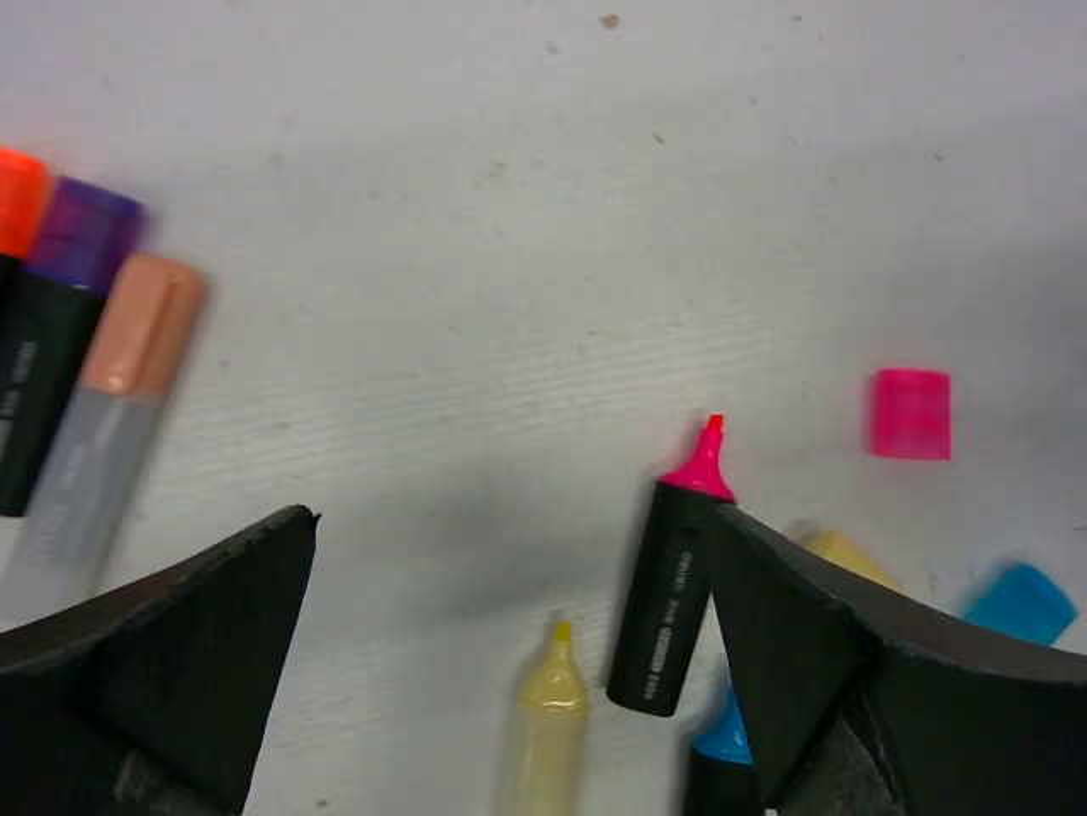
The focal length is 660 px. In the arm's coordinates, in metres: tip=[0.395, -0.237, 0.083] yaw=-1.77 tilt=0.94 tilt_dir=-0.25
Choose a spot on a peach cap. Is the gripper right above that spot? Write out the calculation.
Peach cap: pixel (153, 306)
Where the gripper would land: (511, 507)
Gap right in the picture ≈ -0.109 m
Gap up in the picture ≈ 0.062 m
Picture right, in the arm's axes = (cos(yaw), sin(yaw)) = (cos(-1.77), sin(-1.77)) = (-0.198, -0.980)
Picture up, in the arm's axes = (-sin(yaw), cos(yaw)) = (0.980, -0.198)
Move = gap right × picture right + gap up × picture up = -0.109 × (-0.198, -0.980) + 0.062 × (0.980, -0.198) = (0.082, 0.095) m
Target = tip + move = (0.395, -0.237) + (0.082, 0.095) = (0.477, -0.142) m
Distance to move = √(0.082² + 0.095²) = 0.125 m
Lined up (within 0.02 m)? 0.125 ≥ 0.02, so no
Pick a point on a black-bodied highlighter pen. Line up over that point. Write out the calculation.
Black-bodied highlighter pen: pixel (51, 310)
Where the gripper would land: (511, 507)
Gap right in the picture ≈ -0.140 m
Gap up in the picture ≈ 0.062 m
Picture right, in the arm's axes = (cos(yaw), sin(yaw)) = (cos(-1.77), sin(-1.77)) = (-0.198, -0.980)
Picture up, in the arm's axes = (-sin(yaw), cos(yaw)) = (0.980, -0.198)
Move = gap right × picture right + gap up × picture up = -0.140 × (-0.198, -0.980) + 0.062 × (0.980, -0.198) = (0.088, 0.125) m
Target = tip + move = (0.395, -0.237) + (0.088, 0.125) = (0.483, -0.112) m
Distance to move = √(0.088² + 0.125²) = 0.153 m
Lined up before the move (within 0.02 m)? 0.153 ≥ 0.02, so no
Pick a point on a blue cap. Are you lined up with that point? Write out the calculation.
Blue cap: pixel (1025, 607)
Where the gripper would land: (511, 507)
Gap right in the picture ≈ 0.175 m
Gap up in the picture ≈ -0.034 m
Picture right, in the arm's axes = (cos(yaw), sin(yaw)) = (cos(-1.77), sin(-1.77)) = (-0.198, -0.980)
Picture up, in the arm's axes = (-sin(yaw), cos(yaw)) = (0.980, -0.198)
Move = gap right × picture right + gap up × picture up = 0.175 × (-0.198, -0.980) + (-0.034) × (0.980, -0.198) = (-0.068, -0.165) m
Target = tip + move = (0.395, -0.237) + (-0.068, -0.165) = (0.327, -0.402) m
Distance to move = √((-0.068)² + (-0.165)²) = 0.178 m
Lined up (within 0.02 m)? 0.178 ≥ 0.02, so no
